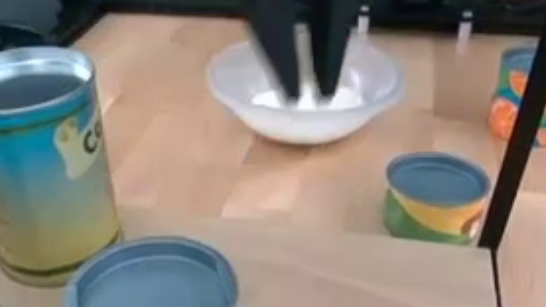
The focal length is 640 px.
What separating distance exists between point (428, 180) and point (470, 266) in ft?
0.329

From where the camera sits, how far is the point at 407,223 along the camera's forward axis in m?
0.407

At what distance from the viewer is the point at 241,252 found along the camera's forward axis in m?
0.332

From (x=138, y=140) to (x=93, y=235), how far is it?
0.229 metres

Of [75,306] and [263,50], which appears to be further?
[263,50]

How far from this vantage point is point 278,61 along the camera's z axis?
0.848 feet

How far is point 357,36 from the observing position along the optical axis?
713 millimetres

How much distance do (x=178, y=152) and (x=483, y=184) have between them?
0.230 m

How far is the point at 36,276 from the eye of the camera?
300mm

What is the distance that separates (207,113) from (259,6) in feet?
1.037

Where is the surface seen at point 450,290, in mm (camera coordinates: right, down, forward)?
(85, 67, 311)

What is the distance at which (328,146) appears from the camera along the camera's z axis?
0.517 m

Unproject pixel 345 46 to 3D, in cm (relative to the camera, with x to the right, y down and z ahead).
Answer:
(2.8, -4.2, 26.5)

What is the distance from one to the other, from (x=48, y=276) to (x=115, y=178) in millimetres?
181

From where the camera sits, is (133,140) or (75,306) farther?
(133,140)

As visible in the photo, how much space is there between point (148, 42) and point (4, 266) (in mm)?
438

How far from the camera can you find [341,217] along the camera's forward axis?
1.430ft

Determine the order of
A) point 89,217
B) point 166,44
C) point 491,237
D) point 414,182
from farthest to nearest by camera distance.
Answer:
point 166,44 > point 414,182 > point 491,237 > point 89,217

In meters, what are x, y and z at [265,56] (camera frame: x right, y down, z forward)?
(-0.004, -0.038, 0.263)

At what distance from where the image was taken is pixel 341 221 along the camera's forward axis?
432 mm

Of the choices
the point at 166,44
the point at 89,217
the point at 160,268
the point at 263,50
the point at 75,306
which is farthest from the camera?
the point at 166,44

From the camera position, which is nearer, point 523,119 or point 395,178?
point 523,119

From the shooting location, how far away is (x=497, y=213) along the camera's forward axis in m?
0.322
